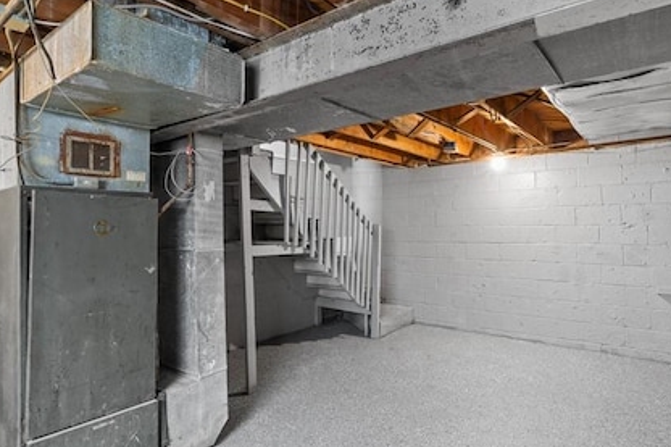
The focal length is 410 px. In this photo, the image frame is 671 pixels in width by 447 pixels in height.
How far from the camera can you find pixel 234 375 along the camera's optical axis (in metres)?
3.47

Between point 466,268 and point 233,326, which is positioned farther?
point 466,268

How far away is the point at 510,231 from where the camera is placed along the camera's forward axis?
465 centimetres

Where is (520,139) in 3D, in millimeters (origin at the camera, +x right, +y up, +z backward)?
(1999, 912, -4503)

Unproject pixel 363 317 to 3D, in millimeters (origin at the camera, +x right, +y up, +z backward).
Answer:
(320, -1079, -4775)

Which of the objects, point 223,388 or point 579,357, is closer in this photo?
point 223,388

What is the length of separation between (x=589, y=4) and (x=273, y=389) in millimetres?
3048

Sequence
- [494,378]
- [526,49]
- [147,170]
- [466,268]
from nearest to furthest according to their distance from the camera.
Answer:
[526,49], [147,170], [494,378], [466,268]

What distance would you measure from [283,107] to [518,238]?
361cm

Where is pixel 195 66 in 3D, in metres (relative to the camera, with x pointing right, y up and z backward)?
(-0.56, 0.62, -1.63)

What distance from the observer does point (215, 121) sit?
204 centimetres

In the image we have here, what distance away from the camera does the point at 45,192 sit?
1.70 meters

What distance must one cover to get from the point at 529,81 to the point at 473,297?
3820 mm

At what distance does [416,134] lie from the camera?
3995 mm

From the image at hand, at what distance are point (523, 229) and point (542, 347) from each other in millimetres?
1242

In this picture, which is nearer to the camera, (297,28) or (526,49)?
(526,49)

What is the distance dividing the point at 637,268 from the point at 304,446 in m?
3.49

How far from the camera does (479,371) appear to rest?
3588 mm

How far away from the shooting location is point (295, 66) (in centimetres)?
163

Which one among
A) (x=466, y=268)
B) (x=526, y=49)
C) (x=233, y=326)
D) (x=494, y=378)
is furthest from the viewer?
(x=466, y=268)

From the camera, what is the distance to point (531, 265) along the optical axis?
14.8ft

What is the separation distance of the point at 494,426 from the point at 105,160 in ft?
8.83

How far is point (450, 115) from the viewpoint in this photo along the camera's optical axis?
3135 millimetres
